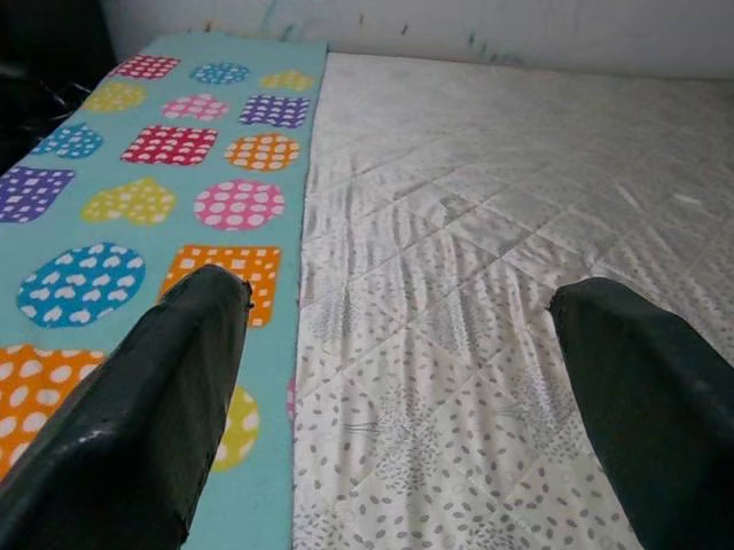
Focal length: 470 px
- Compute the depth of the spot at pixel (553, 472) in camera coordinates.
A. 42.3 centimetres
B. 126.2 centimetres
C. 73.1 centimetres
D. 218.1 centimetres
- A.
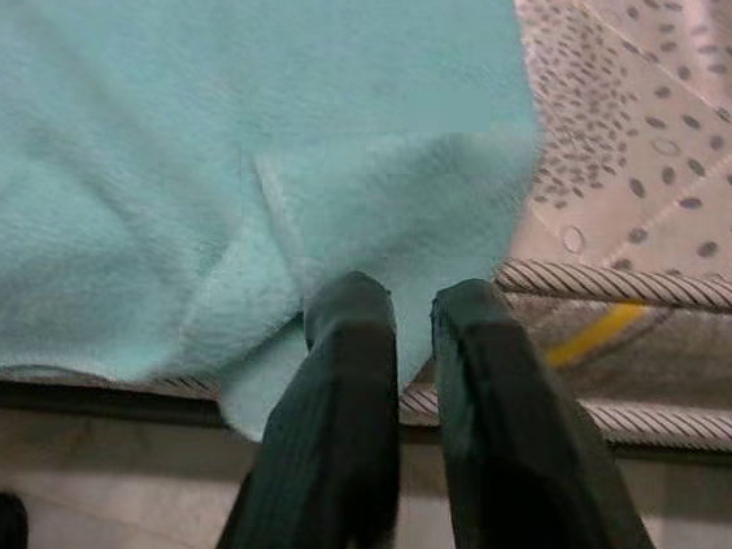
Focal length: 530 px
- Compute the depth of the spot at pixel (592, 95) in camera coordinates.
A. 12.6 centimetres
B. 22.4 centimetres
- B.
